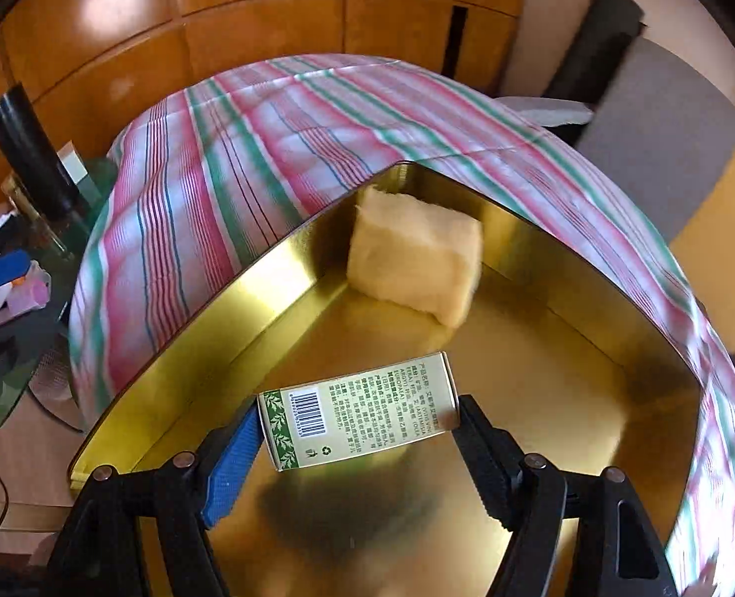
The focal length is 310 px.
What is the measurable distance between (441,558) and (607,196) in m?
0.385

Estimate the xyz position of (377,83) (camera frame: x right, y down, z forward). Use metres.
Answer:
(0.018, -0.333, 0.388)

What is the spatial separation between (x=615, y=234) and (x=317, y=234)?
0.993 feet

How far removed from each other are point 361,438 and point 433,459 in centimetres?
6.8

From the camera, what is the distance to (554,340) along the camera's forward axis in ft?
0.582

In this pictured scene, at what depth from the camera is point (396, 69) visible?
0.430 meters

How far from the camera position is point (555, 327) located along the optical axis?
18.2 centimetres

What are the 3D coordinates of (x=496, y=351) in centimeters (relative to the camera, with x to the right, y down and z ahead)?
(7.9, 3.2, 17.3)

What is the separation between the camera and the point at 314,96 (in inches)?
14.00

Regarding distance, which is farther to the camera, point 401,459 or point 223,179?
point 223,179

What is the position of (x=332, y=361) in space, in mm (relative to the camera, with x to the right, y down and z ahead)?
(-19, 35, 166)

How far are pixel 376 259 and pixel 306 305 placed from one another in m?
0.052

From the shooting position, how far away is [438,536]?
4.66 inches

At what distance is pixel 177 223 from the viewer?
0.220 metres

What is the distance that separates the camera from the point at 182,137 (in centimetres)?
30.2

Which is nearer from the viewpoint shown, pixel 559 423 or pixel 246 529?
pixel 246 529

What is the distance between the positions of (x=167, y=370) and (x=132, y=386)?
0.77 inches

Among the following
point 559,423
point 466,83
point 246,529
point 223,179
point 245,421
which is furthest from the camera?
point 466,83

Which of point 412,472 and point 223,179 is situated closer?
point 412,472

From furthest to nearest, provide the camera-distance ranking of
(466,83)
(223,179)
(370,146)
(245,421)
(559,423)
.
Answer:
(466,83)
(370,146)
(223,179)
(559,423)
(245,421)

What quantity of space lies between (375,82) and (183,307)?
0.425m

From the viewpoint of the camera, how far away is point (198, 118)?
327 millimetres

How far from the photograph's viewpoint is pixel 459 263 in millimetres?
152
